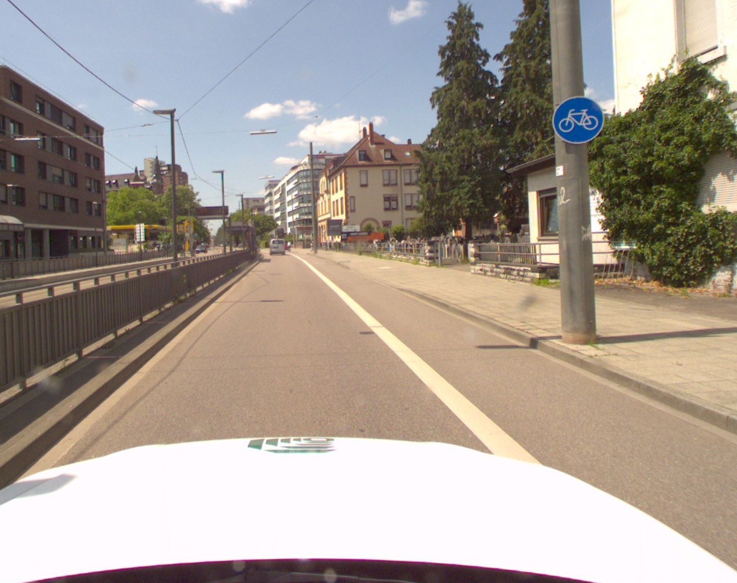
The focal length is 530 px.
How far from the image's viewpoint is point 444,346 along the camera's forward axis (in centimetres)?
770

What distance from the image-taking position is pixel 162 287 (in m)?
10.6

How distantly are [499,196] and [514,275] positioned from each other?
18083mm

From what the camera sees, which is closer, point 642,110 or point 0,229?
point 642,110

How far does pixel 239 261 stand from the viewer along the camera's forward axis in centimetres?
2901

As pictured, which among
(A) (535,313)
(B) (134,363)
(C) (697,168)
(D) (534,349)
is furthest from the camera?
(C) (697,168)

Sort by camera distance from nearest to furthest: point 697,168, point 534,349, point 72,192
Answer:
point 534,349
point 697,168
point 72,192

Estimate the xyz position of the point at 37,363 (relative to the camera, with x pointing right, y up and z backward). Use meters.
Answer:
(-3.35, -0.73, -4.97)

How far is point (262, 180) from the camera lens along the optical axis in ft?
186

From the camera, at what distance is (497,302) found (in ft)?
38.9

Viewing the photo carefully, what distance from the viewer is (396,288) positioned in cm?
1690

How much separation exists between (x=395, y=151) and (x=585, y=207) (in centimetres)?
6209

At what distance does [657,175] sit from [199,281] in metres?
11.7

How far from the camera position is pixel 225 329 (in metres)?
8.82

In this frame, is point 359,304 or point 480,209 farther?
point 480,209

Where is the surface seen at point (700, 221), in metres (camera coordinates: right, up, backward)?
(6.30, 1.41, -11.45)

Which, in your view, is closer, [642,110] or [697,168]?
[697,168]

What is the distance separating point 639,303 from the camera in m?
10.9

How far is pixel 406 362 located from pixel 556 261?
12149 millimetres

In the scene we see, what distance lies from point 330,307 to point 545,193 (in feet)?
31.3

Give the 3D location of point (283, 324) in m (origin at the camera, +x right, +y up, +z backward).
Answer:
(-1.58, -0.58, -9.35)

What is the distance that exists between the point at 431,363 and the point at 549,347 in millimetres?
1681

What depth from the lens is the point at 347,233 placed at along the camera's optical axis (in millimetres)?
61663
